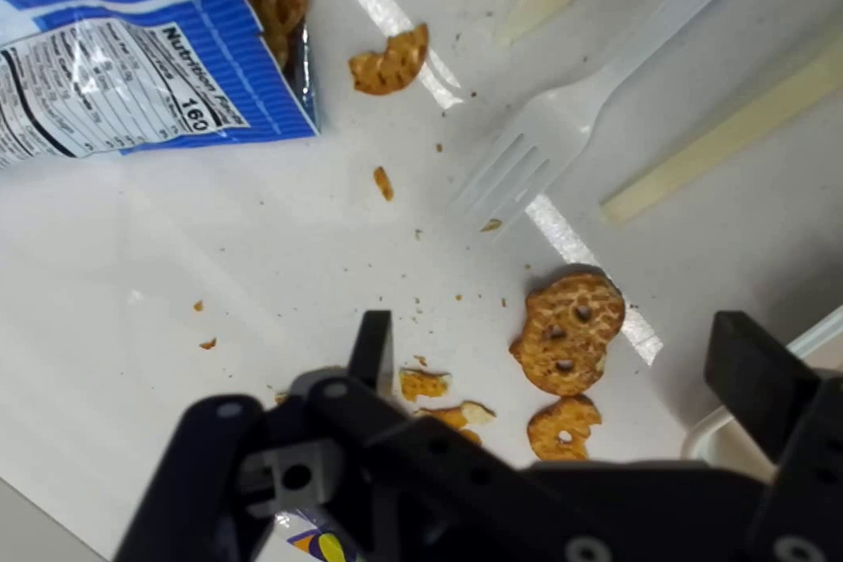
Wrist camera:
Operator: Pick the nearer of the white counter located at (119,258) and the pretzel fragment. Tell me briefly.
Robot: The pretzel fragment is closer to the camera.
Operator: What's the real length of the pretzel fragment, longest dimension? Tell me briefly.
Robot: around 2.9 cm
